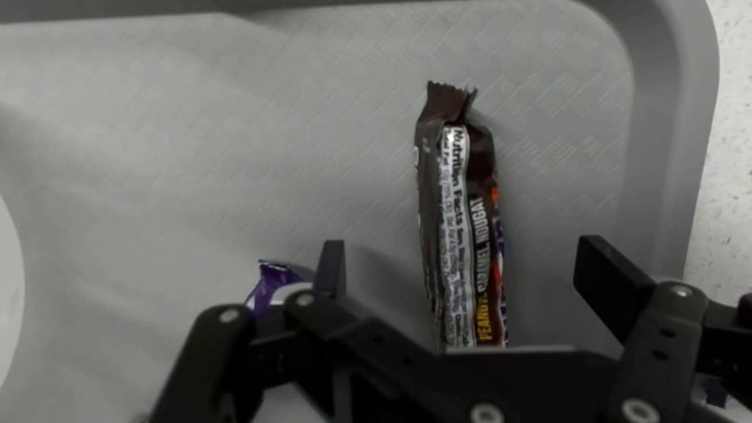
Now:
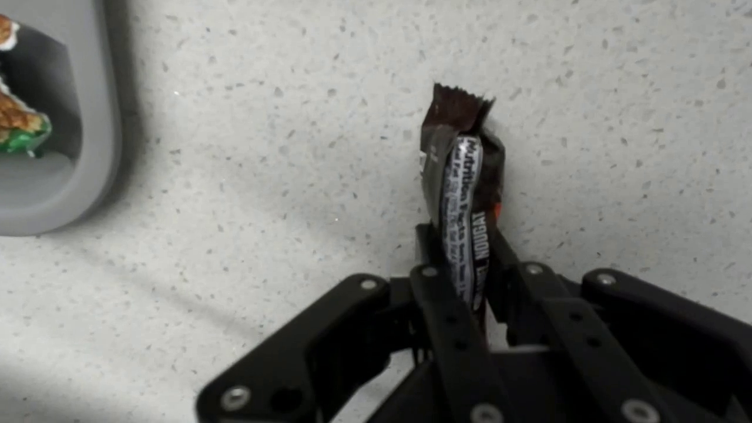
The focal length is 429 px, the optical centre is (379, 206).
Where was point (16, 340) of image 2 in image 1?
out of view
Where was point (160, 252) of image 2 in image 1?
out of view
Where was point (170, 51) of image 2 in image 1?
out of view
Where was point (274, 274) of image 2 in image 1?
out of view
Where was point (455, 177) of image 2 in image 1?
moved
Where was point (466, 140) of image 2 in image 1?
moved
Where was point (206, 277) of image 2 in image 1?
out of view
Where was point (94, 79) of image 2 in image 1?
out of view
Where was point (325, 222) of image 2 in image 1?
out of view
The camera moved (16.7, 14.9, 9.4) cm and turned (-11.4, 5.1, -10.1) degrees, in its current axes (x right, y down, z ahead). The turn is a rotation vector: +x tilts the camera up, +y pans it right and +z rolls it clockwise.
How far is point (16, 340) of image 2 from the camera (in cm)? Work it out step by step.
In image 1: out of view, so can't triangulate
Depth by eye ≈ 21.5 cm
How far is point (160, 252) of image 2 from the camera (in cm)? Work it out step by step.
In image 1: out of view, so can't triangulate
Depth by eye ≈ 18.8 cm
